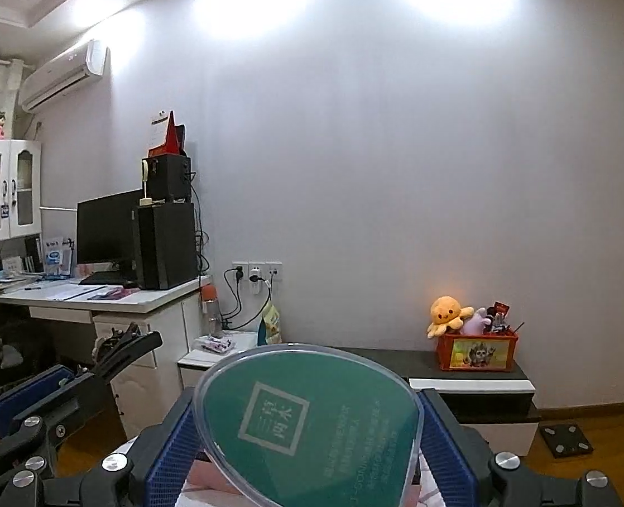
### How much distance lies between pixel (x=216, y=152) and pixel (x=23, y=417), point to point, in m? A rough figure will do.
1.6 meters

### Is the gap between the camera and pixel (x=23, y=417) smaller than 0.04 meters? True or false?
False

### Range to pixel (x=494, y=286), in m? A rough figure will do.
1.4 meters

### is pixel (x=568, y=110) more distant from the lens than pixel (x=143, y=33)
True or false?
False

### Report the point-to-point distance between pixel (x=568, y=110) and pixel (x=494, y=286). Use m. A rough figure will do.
1.0 meters

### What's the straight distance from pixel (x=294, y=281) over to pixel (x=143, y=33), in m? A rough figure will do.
1.7 meters

